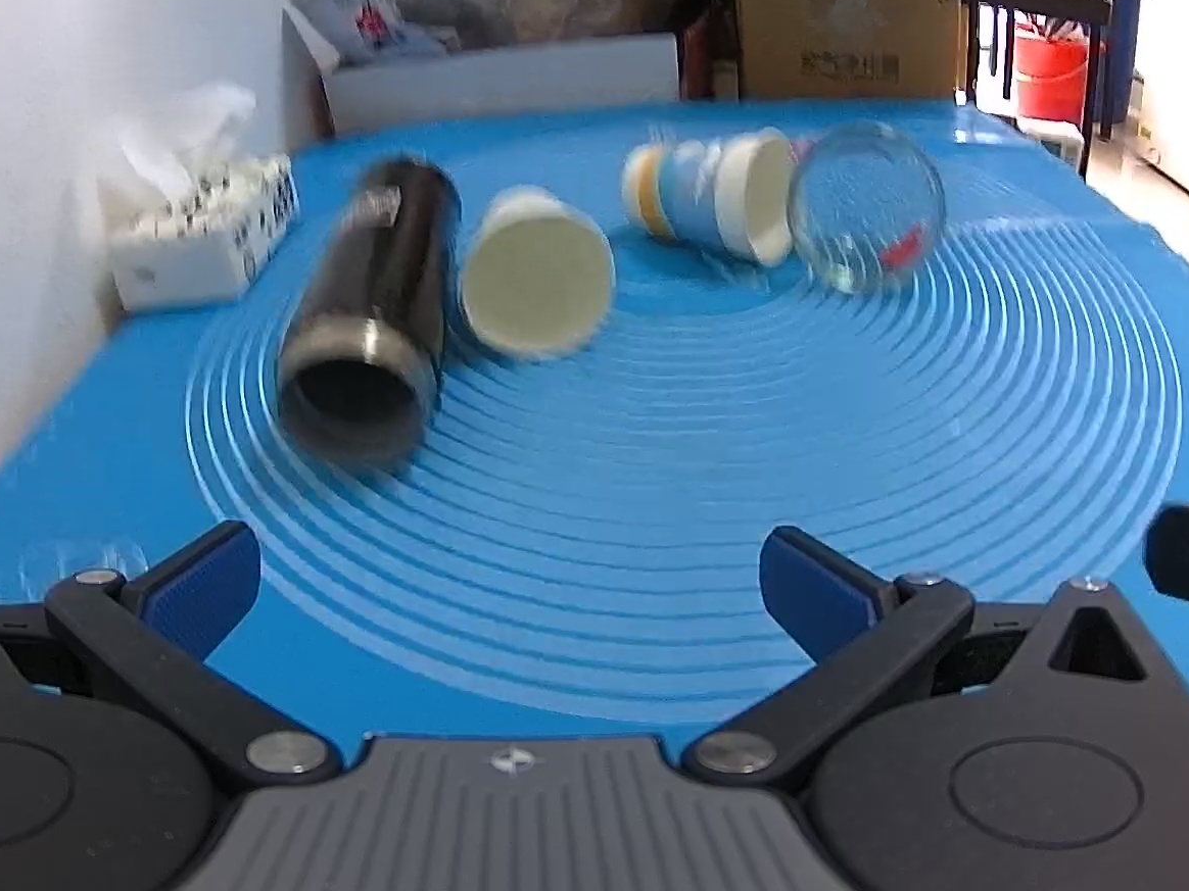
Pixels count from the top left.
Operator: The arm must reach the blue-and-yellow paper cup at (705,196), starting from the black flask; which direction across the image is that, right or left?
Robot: right
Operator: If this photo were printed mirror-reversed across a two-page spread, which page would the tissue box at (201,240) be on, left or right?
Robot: right
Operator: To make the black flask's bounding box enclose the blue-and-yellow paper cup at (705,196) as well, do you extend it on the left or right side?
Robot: right
